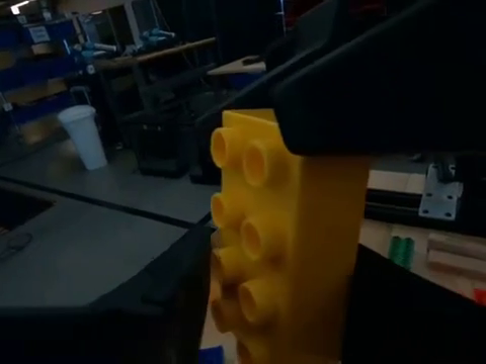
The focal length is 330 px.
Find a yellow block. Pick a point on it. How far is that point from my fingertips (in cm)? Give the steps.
Where the fingertips would meet: pixel (267, 242), depth ≈ 11.0 cm
Yellow block: pixel (288, 206), depth ≈ 6.5 cm
Forward = object depth - fingertip depth = 6.5 - 11.0 = -4.5 cm
Right of the fingertips ≈ 0.0 cm
Down from the fingertips ≈ -1.5 cm
Straight-line distance = sqrt(forward^2 + right^2 + down^2) = sqrt((-4.5)^2 + 0.0^2 + (-1.5)^2) = 4.7 cm
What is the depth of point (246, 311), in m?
0.075
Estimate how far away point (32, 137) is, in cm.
391.4
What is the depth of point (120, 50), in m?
3.396
